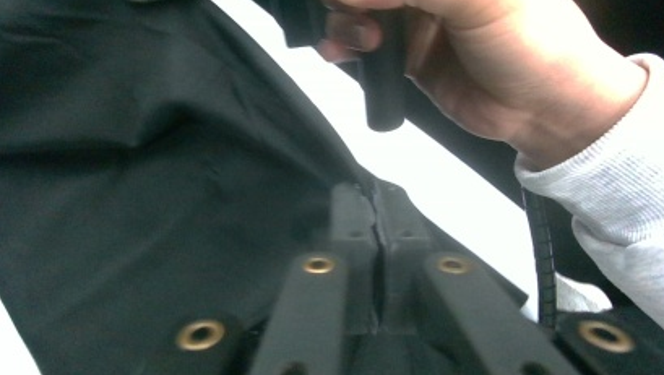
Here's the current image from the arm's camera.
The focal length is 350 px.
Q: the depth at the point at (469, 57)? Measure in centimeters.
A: The distance from the camera to the point at (469, 57) is 14.4 centimeters.
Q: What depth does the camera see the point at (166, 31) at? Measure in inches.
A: The estimated depth of the point at (166, 31) from the camera is 11.6 inches.
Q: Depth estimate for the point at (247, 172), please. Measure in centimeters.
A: The z-distance from the camera to the point at (247, 172) is 28.7 centimeters.
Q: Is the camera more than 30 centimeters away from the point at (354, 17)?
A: No.
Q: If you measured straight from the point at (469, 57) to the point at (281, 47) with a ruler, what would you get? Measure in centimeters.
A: Going straight from the point at (469, 57) to the point at (281, 47) covers 30.2 centimeters.
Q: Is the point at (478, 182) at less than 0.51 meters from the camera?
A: Yes.
